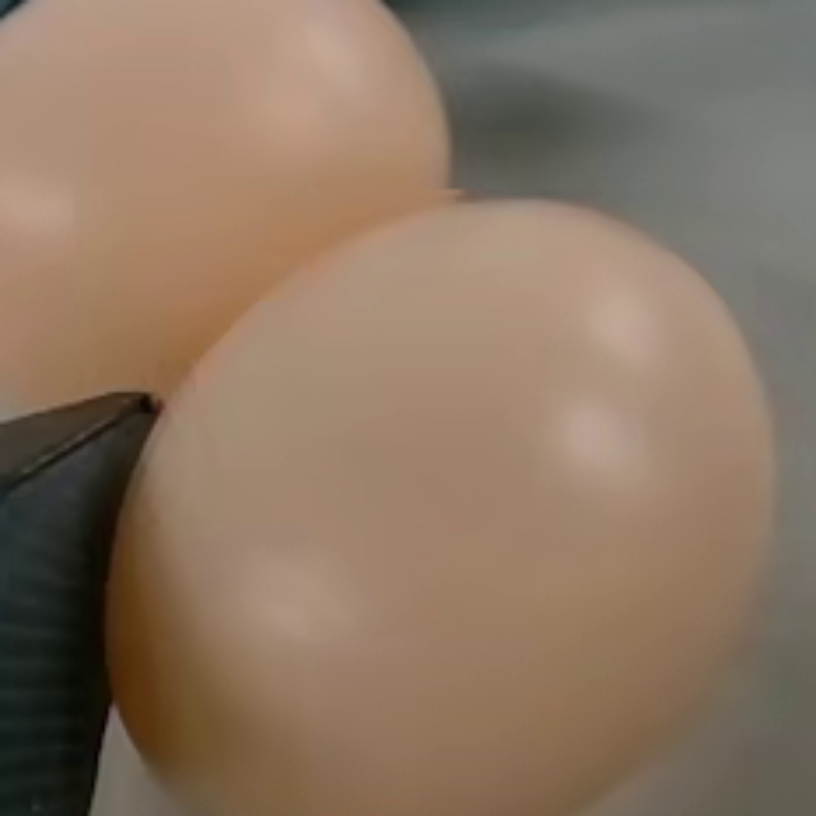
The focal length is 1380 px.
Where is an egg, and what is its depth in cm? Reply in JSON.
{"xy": [450, 513], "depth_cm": 7.8}
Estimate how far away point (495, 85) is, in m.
0.174
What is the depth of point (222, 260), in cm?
10.6
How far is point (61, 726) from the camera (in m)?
0.082
